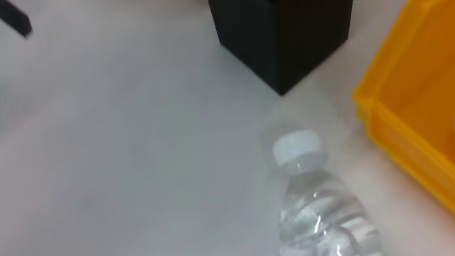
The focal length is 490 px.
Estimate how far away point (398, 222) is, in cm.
32.2
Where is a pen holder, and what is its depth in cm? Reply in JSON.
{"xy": [281, 3], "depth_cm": 27.0}
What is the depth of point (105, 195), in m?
0.350
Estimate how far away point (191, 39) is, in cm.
39.5
